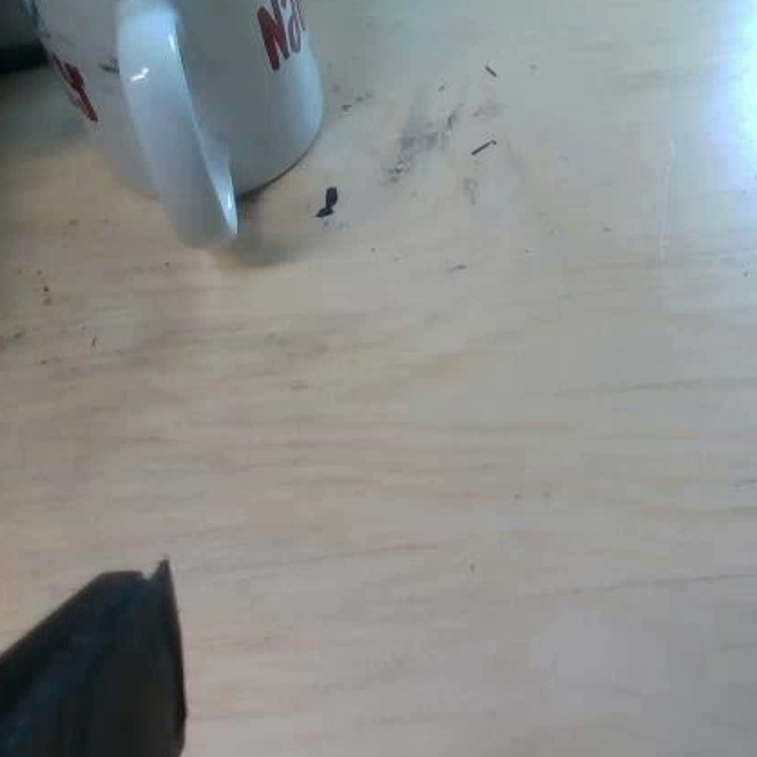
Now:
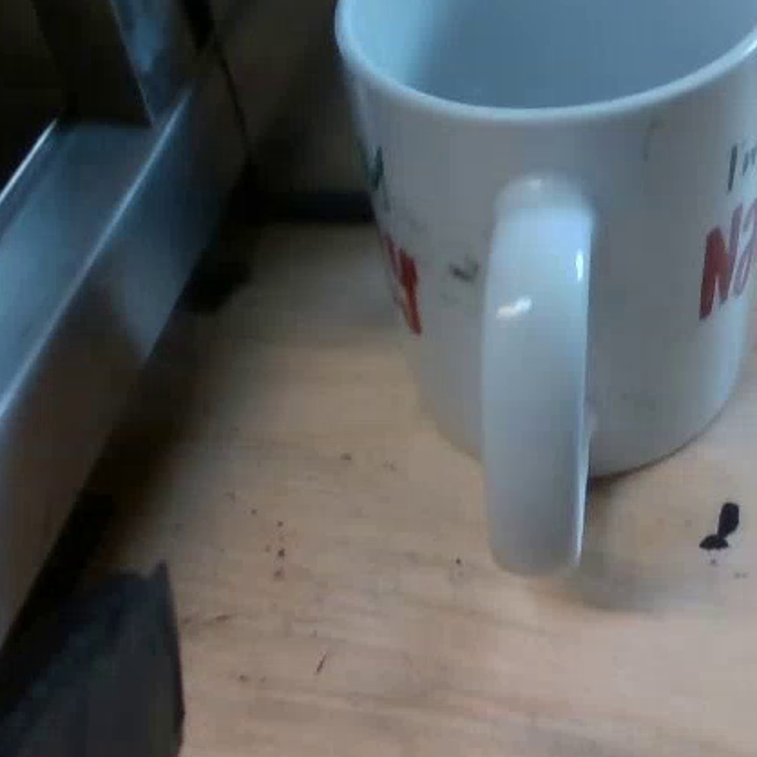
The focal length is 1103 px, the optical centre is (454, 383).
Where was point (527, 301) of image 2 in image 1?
[146, 69]
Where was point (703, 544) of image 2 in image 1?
[318, 214]
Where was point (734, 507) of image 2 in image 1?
[334, 189]
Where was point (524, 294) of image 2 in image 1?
[143, 66]
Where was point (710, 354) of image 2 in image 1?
[290, 93]
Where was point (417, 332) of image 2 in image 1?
[95, 120]
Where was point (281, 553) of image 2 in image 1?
[45, 289]
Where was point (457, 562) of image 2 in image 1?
[166, 264]
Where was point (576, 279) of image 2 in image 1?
[172, 49]
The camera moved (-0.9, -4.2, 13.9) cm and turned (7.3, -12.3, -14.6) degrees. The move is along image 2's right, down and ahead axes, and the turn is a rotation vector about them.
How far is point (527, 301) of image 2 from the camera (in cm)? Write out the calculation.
Same point in image 1: (146, 69)
Lens distortion: small
Without the rotation = (146, 69) rotated by (-7.3, 12.3, 14.6) degrees = (459, 188)
Parallax in y = 188 - 301 = -113 px
Pixels from centre = 188 - 383 = -195 px
Depth = (focal length × move down - pixels from centre × move ahead) / parallax = (1103 × (-4.2) - (-195) × 13.9) / (-113) = (-4632.6 - (-2710.5)) / (-113) = -1922.1 / (-113) = 17.0 cm
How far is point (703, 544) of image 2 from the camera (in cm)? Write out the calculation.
Same point in image 1: (318, 214)
Lens distortion: small
Without the rotation = (318, 214) rotated by (-7.3, 12.3, 14.6) degrees = (582, 356)
Parallax in y = 356 - 544 = -188 px
Pixels from centre = 356 - 383 = -27 px
Depth = (focal length × move down - pixels from centre × move ahead) / parallax = (1103 × (-4.2) - (-27) × 13.9) / (-188) = (-4632.6 - (-375.3)) / (-188) = -4257.3 / (-188) = 22.6 cm
